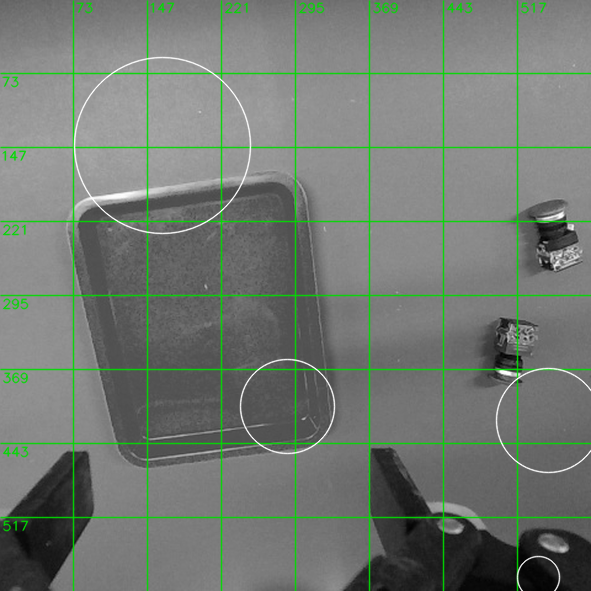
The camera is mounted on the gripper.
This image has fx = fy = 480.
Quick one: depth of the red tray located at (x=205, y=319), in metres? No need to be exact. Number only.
0.57

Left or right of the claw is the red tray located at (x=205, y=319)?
left

